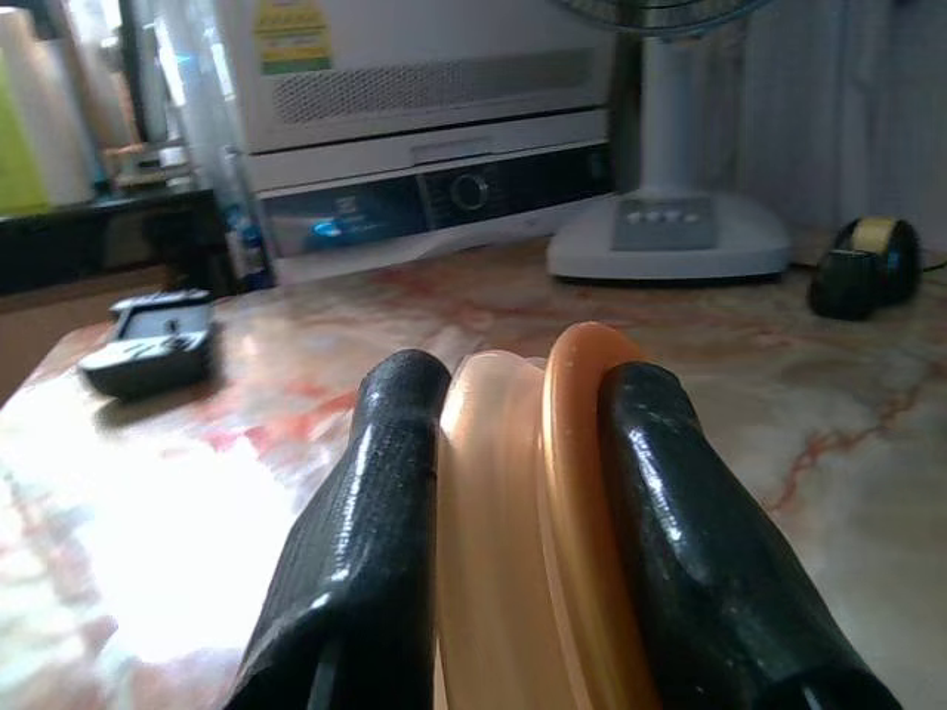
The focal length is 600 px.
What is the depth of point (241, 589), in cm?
26.2
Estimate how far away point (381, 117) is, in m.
0.765
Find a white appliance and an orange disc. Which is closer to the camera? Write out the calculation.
White appliance: pixel (406, 129), depth: about 78.3 cm
Orange disc: pixel (583, 568), depth: about 7.0 cm
Depths: 7.0 < 78.3
Closer: orange disc
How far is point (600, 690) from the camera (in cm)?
6.4
